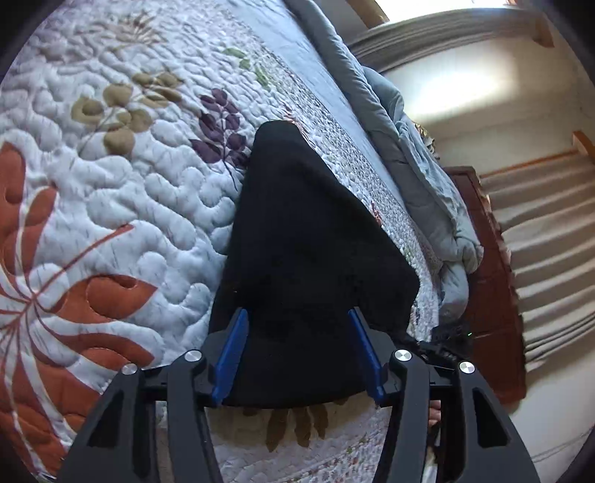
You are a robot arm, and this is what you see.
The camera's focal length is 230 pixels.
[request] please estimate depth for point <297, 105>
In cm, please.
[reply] 32 cm
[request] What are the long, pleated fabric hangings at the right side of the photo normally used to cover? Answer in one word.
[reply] Windows
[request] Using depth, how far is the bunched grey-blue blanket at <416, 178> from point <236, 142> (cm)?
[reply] 83 cm
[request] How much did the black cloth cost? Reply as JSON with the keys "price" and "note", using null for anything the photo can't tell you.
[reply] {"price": null, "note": "The photo doesn't show what the black cloth cost."}
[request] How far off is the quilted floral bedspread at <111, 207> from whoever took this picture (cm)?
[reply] 8 cm
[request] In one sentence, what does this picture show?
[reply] A two-fingered gripper is positioned over a piece of black cloth lying on a quilted bedspread with a leaf and flower pattern, with curtains in the background.
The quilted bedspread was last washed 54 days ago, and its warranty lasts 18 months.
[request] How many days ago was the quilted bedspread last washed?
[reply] The quilted bedspread was last washed 54 days ago.
